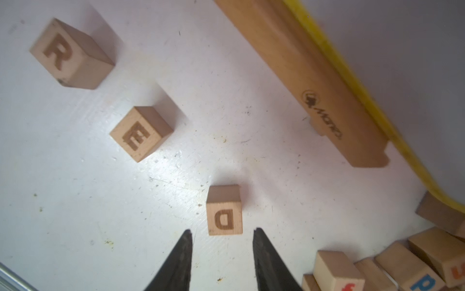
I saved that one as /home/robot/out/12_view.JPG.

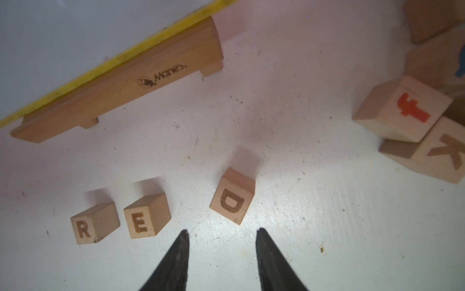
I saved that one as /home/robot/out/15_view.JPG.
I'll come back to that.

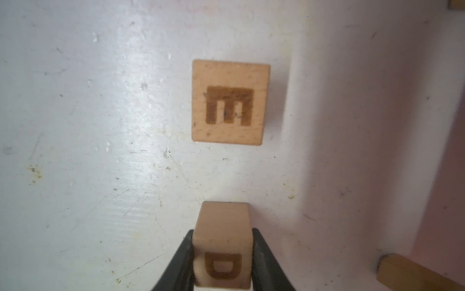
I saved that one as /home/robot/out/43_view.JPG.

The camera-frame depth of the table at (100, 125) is 10 centimeters.
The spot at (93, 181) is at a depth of 11 centimeters.
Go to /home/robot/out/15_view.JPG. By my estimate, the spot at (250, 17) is 15 centimeters from the camera.
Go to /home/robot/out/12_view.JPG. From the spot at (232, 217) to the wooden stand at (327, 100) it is 10 centimeters.
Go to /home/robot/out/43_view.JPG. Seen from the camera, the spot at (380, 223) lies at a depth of 11 centimeters.
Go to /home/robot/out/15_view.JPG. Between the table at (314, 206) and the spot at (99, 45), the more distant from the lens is the table at (314, 206).
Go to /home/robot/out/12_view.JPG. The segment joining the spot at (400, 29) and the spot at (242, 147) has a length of 16 centimeters.
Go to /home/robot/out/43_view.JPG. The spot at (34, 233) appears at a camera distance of 12 centimeters.
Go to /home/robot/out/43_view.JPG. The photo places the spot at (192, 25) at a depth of 9 centimeters.
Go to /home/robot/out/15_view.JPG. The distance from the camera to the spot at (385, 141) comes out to 14 centimeters.
